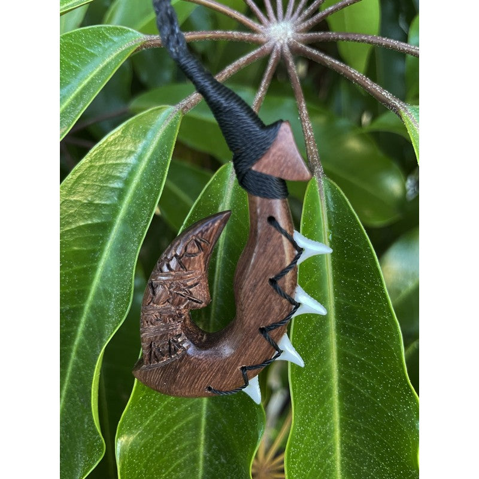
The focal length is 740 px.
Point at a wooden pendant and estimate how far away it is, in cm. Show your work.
Location: (252, 287)
Opposite edges: (169, 393), (298, 153)
Size in pixels = √((298 - 169)² + (393 - 153)²) = 272 px
Actual size ≈ 7.1 cm
Distance from the camera = focal length × actual size / size in pixels = 740 × 7.1 / 272 = 19.3 cm
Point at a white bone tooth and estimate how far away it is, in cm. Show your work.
Location: (309, 246)
Opposite edges: (293, 237), (332, 252)
Size in pixels = √((332 - 293)² + (252 - 237)²) = 42 px
Actual size ≈ 1.1 cm
Distance from the camera = focal length × actual size / size in pixels = 740 × 1.1 / 42 = 19.4 cm
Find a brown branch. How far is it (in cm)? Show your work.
Location: (303, 115)
Opposite edges: (285, 45), (320, 176)
Size in pixels = √((320 - 285)² + (176 - 45)²) = 136 px
Actual size ≈ 3.9 cm
Distance from the camera = focal length × actual size / size in pixels = 740 × 3.9 / 136 = 21.2 cm
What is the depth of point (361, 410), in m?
0.21
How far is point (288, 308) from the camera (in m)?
0.19
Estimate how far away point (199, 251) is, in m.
0.19
